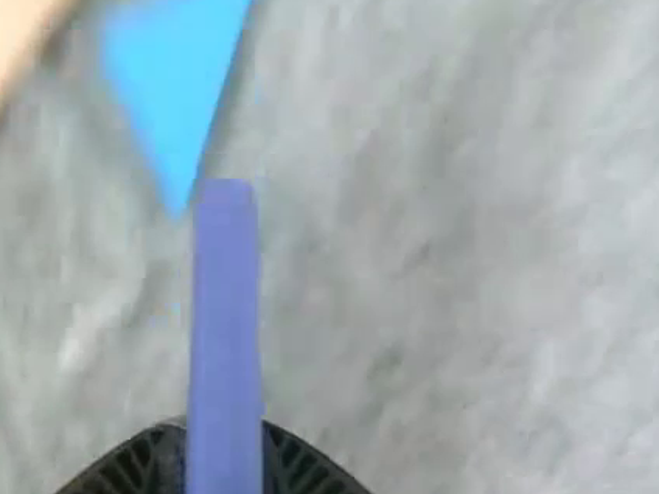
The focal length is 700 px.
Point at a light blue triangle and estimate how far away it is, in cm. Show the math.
Location: (173, 61)
Edges: (101, 47), (224, 87)
Apparent size = sqrt((224 - 101)^2 + (87 - 47)^2) = 129 px
Real size ≈ 2.5 cm
Distance from the camera = focal length * real size / apparent size = 700 * 2.5 / 129 = 13.6 cm
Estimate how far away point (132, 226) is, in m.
0.155
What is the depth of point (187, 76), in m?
0.141
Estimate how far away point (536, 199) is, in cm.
19.0
